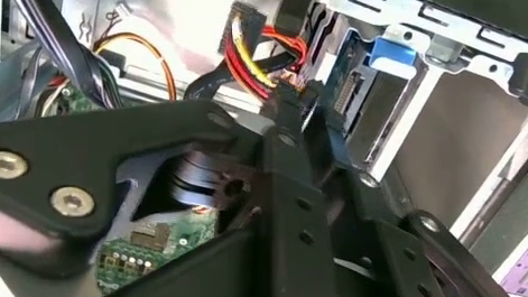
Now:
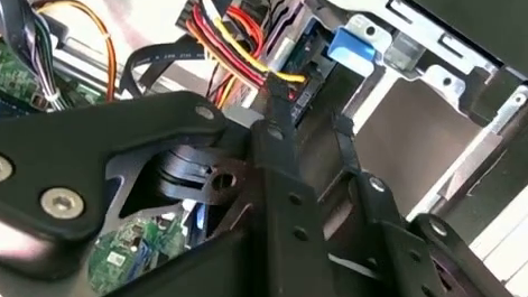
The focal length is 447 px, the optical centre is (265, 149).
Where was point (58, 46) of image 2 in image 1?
[121, 75]
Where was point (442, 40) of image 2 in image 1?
[480, 35]
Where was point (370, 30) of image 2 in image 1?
[407, 35]
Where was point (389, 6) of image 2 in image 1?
[422, 13]
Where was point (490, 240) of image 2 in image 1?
out of view
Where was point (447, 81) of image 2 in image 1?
[494, 67]
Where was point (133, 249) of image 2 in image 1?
hidden
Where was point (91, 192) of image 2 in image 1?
on the gripper
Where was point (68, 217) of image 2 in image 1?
on the gripper
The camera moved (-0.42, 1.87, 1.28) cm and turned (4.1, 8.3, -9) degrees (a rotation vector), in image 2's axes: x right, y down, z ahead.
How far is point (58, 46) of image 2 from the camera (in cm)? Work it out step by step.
Same point in image 1: (121, 75)
Lens distortion: small
Corrected for the turn = (121, 75) rotated by (-4.1, -8.3, 9) degrees = (60, 76)
Parallax in y = 76 - 46 = 30 px
Pixels from centre = 76 - 149 = -73 px
Depth = (focal length * move down - pixels from centre * move ahead) / parallax = (447 * 1.87 - (-73) * 1.28) / 30 = (835.89 - (-93.44)) / 30 = 929.33 / 30 = 31.0 cm
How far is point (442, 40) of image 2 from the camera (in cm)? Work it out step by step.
Same point in image 1: (480, 35)
Lens distortion: small
Corrected for the turn = (480, 35) rotated by (-4.1, -8.3, 9) degrees = (414, 101)
Parallax in y = 101 - 40 = 61 px
Pixels from centre = 101 - 149 = -48 px
Depth = (focal length * move down - pixels from centre * move ahead) / parallax = (447 * 1.87 - (-48) * 1.28) / 61 = (835.89 - (-61.44)) / 61 = 897.33 / 61 = 14.7 cm
